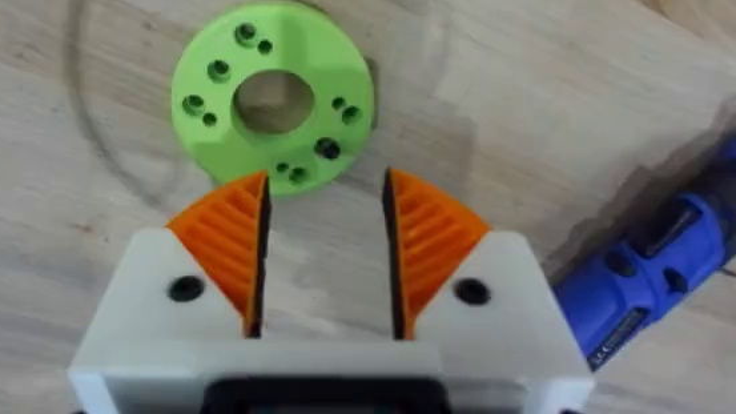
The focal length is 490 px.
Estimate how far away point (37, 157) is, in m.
0.233
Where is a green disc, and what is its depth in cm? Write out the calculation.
Location: (273, 35)
Opposite edges: (203, 30), (344, 171)
Size in pixels = sqrt((344 - 203)^2 + (171 - 30)^2) = 199 px
Actual size: about 8.7 cm
Distance from the camera = focal length * actual size / size in pixels = 490 * 8.7 / 199 = 21.4 cm
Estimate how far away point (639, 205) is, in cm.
27.8
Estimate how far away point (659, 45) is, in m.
0.235
